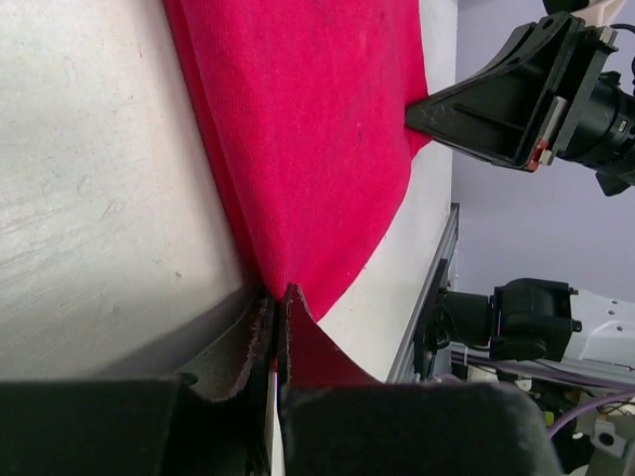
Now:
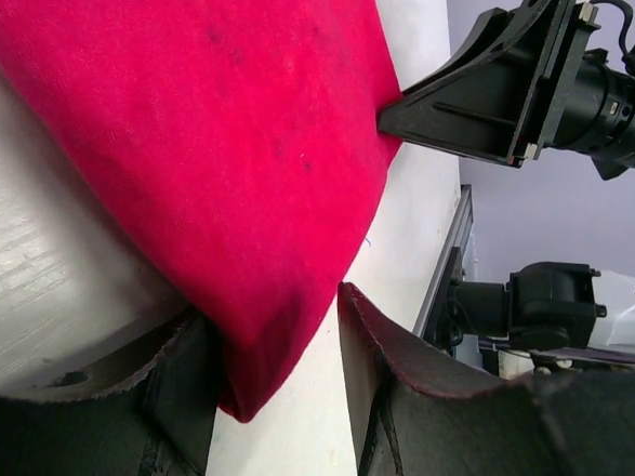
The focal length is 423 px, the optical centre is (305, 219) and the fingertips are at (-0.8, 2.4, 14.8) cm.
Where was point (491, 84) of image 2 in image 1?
[504, 93]
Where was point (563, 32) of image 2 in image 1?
[570, 54]
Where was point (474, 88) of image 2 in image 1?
[490, 94]
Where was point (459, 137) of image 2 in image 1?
[473, 137]
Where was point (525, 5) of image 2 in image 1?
[540, 27]
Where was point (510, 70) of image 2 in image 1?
[521, 82]
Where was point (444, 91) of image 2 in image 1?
[463, 94]
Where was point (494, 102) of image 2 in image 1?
[506, 108]
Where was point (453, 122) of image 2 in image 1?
[469, 123]
